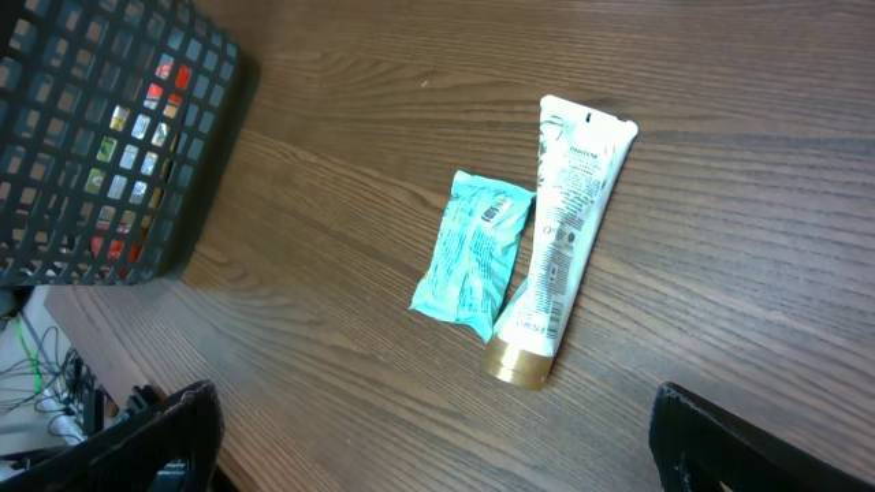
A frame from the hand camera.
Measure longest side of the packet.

0.122 metres

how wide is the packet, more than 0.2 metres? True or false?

false

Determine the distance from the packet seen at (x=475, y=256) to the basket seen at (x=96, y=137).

0.410 metres

